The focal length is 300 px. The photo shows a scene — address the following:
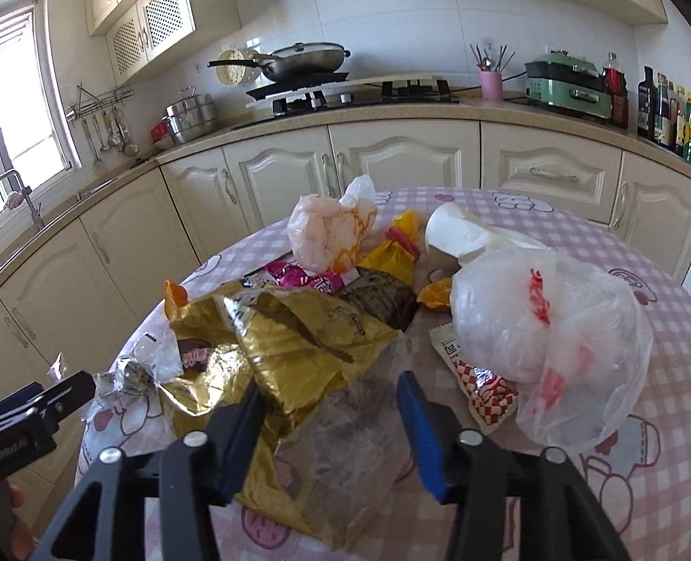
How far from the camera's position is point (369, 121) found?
2.345 ft

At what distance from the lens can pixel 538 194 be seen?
25.66 inches

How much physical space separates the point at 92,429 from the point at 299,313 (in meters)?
0.198

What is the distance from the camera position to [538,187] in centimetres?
64.2

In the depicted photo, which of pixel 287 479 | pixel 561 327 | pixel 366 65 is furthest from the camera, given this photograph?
pixel 366 65

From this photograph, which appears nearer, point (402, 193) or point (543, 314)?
point (543, 314)

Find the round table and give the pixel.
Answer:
(671, 466)

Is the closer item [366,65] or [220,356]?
[220,356]

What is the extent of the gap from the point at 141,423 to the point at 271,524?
11.8 cm

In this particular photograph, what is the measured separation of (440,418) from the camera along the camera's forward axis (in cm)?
8.3

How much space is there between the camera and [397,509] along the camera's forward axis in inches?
4.11

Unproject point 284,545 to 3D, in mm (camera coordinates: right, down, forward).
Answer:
(-26, 118, 94)

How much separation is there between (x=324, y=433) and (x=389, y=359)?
44 mm

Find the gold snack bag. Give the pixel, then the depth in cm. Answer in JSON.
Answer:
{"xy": [289, 349], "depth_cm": 10.9}

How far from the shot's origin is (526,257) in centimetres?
14.4

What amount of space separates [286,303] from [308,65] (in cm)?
107.2

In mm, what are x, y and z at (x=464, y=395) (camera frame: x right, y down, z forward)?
(66, 61, 147)

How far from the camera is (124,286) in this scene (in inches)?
38.79

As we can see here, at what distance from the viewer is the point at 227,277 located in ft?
0.926
